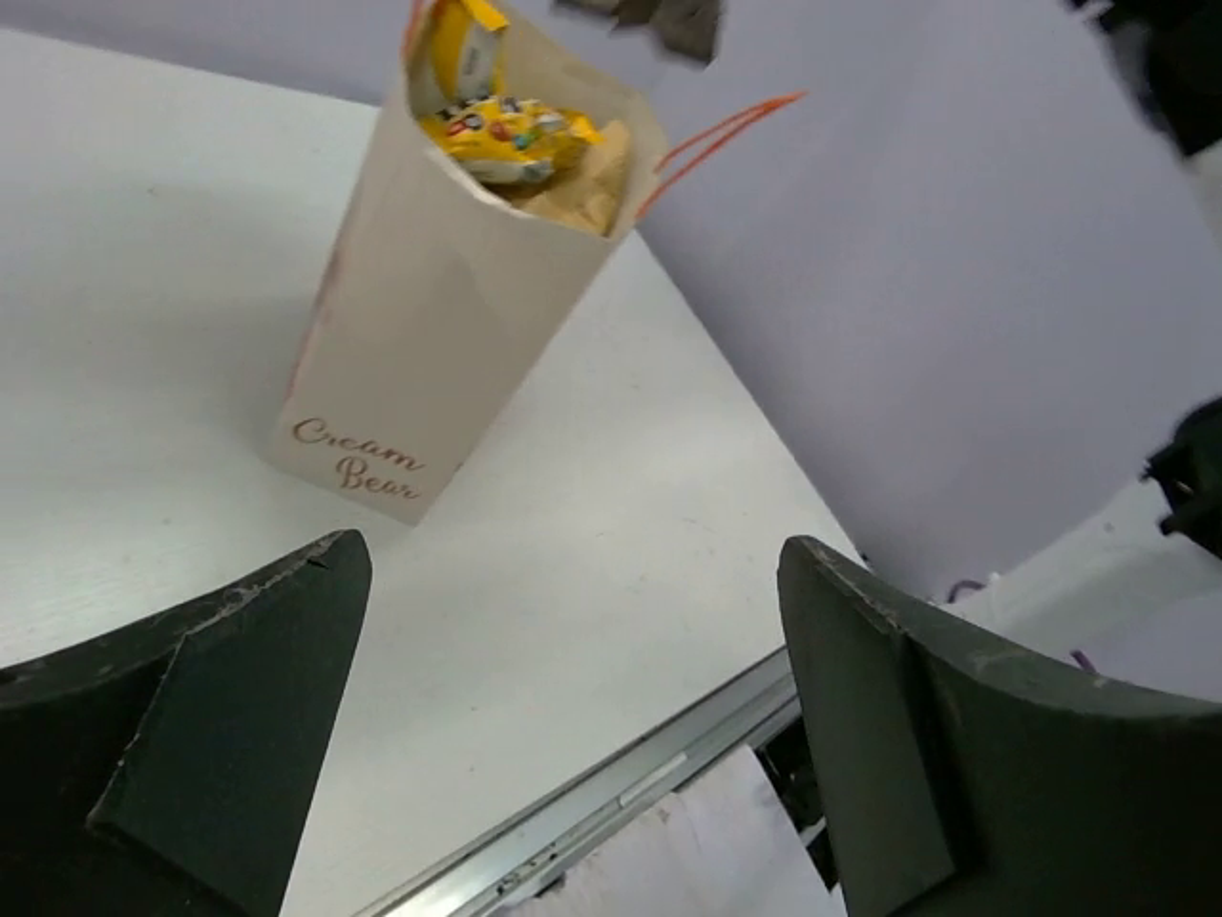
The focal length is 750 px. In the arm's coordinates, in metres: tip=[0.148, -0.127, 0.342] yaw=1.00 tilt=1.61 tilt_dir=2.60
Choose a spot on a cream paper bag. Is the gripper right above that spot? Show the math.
Cream paper bag: at (447, 291)
Going straight down, the gripper lands at: (199, 886)
Gap right in the picture ≈ -0.005 m, after correcting for the viewing angle (in raw pixels, the point is right of the landing spot)
Gap up in the picture ≈ 0.235 m
Picture right, in the arm's axes = (cos(yaw), sin(yaw)) = (cos(1.00), sin(1.00)) = (0.540, 0.841)
Picture up, in the arm's axes = (-sin(yaw), cos(yaw)) = (-0.841, 0.540)
Move = gap right × picture right + gap up × picture up = -0.005 × (0.540, 0.841) + 0.235 × (-0.841, 0.540) = (-0.200, 0.123) m
New position = tip + move = (0.148, -0.127) + (-0.200, 0.123) = (-0.052, -0.004) m
Length of the move = √((-0.200)² + 0.123²) = 0.235 m
Lined up (within 0.02 m)? 0.235 ≥ 0.02, so no
